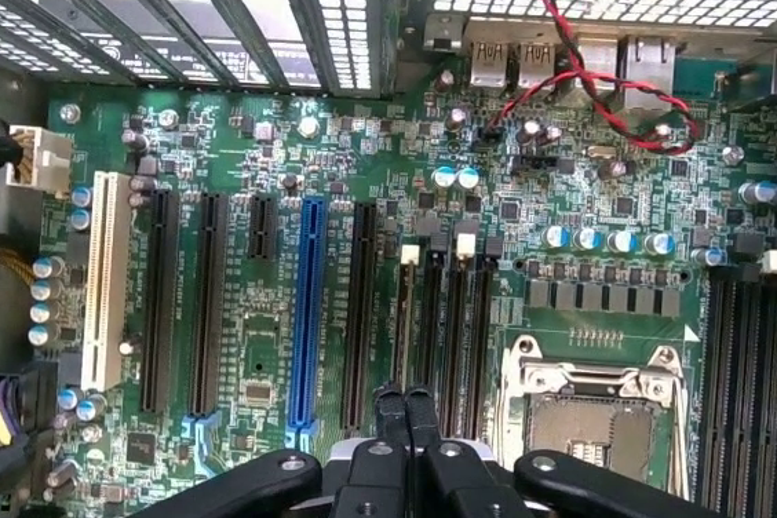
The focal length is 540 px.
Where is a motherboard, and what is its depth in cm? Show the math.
Position in the image: (261, 259)
Edges: (36, 313), (709, 281)
Size in pixels = √((709 - 36)² + (313 - 281)²) = 674 px
Real size ≈ 27.2 cm
Distance from the camera = focal length × real size / size in pixels = 540 × 27.2 / 674 = 21.8 cm
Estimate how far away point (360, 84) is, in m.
0.203
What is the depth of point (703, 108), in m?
0.217
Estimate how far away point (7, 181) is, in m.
0.202
